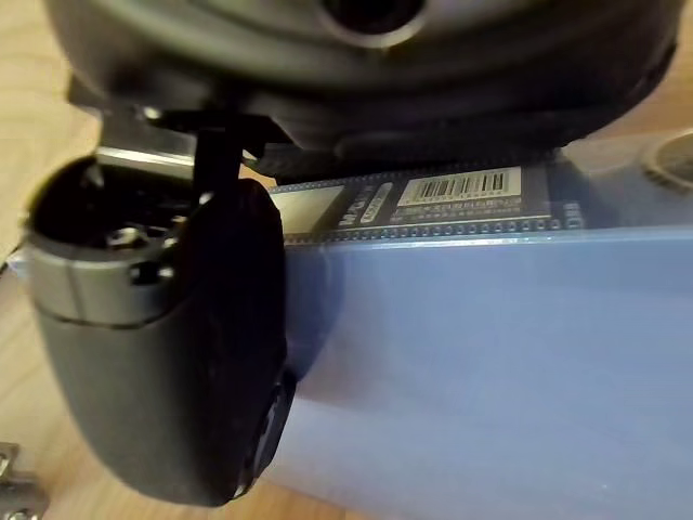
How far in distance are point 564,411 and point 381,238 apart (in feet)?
0.190

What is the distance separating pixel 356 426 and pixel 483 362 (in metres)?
0.046

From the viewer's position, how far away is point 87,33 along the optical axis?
0.131 feet

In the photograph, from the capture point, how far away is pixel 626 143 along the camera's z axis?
80 millimetres

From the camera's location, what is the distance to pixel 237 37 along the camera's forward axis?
0.040m

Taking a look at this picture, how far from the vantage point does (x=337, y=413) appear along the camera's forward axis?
0.312ft

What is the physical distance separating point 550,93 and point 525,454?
0.086m

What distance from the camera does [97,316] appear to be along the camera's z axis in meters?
0.042

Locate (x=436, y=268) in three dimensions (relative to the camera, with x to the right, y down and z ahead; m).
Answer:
(0.015, 0.000, 0.061)

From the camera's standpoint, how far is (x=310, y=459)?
115 mm

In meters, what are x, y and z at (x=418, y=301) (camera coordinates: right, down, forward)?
(0.013, 0.007, 0.066)

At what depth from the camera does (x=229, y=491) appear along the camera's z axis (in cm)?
6.2

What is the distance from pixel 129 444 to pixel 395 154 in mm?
73

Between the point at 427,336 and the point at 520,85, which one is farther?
the point at 427,336

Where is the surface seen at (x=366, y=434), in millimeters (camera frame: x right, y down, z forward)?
(4, 51, 99)

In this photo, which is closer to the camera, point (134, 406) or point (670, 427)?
point (134, 406)

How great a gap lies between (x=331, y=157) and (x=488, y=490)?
112 mm

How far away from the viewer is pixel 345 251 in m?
0.064

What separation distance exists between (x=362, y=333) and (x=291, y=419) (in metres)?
0.049

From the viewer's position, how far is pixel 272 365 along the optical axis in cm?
7.3

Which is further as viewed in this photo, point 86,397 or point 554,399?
point 554,399
